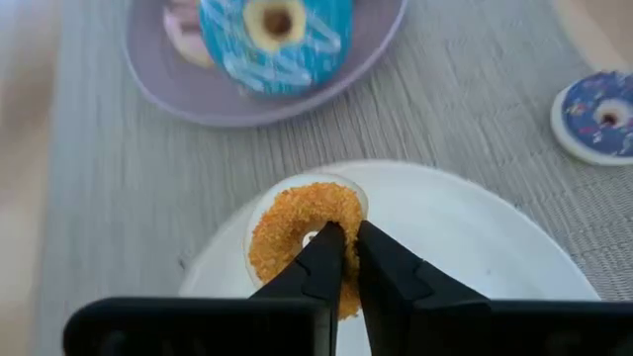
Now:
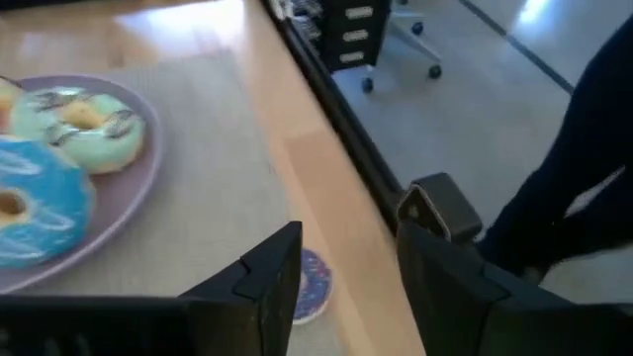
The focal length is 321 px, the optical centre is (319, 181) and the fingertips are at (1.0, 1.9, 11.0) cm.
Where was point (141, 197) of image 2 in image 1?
[399, 20]
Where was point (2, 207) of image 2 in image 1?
[270, 25]
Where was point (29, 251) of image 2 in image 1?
[300, 72]
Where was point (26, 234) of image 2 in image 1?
[297, 53]
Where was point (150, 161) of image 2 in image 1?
out of view
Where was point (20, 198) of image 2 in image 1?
[292, 10]
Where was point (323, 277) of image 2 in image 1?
out of view
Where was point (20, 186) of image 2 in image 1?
out of view
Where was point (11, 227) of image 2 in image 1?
[283, 45]
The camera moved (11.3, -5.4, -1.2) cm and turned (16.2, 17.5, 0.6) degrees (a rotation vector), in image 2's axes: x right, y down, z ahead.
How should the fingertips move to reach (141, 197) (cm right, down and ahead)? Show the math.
Same point in image 1: (399, 20)
Lens distortion: small
With the camera's turn undone = (399, 20) rotated by (-16.2, -17.5, -0.6) degrees = (295, 125)
Disparity in x = 295 − 141 = 154 px
Pixels from centre = 295 − 319 = -24 px
Depth = (focal length × move right − pixels from centre × move ahead) ÷ disparity = (321 × 11.3 − (-24) × (-1.2)) ÷ 154 = (3627.3 − 28.8) ÷ 154 = 3598.5 ÷ 154 = 23.4 cm
Right of the camera = (x − centre x) × depth ÷ focal length = (141 − 319) × 23.4 ÷ 321 = -13.0 cm
Down from the camera = (y − centre y) × depth ÷ focal length = (197 − 181) × 23.4 ÷ 321 = 1.2 cm
From the fingertips = (right, down, depth) − fingertips = (-13.0, 1.2, 23.4) − (1.0, 1.9, 11.0) = (-14.0, -0.7, 12.4) cm
Between the fingers? no
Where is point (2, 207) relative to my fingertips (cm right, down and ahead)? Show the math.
Same point in image 1: (270, 25)
Lens distortion: small
With the camera's turn undone = (270, 25) rotated by (-16.2, -17.5, -0.6) degrees = (170, 118)
Disparity in x = 170 − 2 = 168 px
Pixels from centre = 170 − 319 = -149 px
Depth = (focal length × move right − pixels from centre × move ahead) ÷ disparity = (321 × 11.3 − (-149) × (-1.2)) ÷ 168 = (3627.3 − 178.8) ÷ 168 = 3448.5 ÷ 168 = 20.5 cm
Right of the camera ≈ -20.5 cm
Down from the camera ≈ 1.7 cm
From the fingertips = (right, down, depth) − fingertips = (-20.5, 1.7, 20.5) − (1.0, 1.9, 11.0) = (-21.5, -0.2, 9.5) cm
Between the fingers? no
